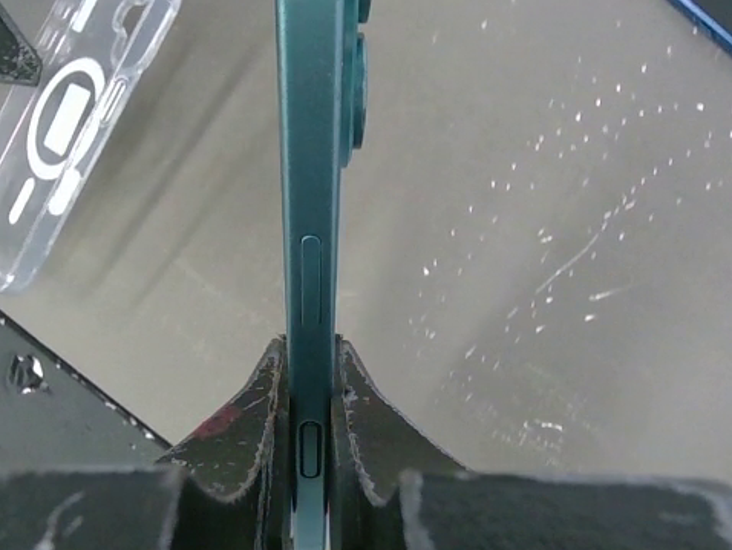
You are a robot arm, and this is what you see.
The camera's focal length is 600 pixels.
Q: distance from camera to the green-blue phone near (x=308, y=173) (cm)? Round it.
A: 8
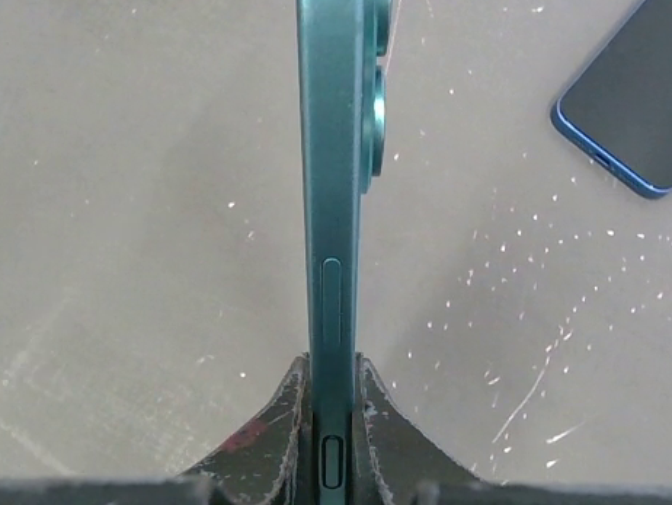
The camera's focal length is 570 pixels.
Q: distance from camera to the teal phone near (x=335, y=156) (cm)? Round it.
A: 8
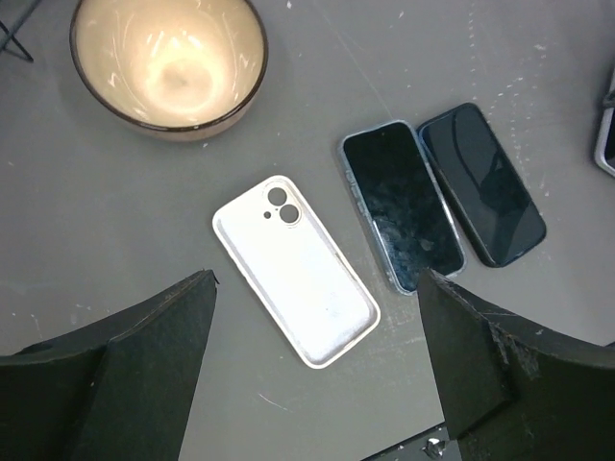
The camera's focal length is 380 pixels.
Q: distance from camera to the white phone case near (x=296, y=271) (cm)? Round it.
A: 31
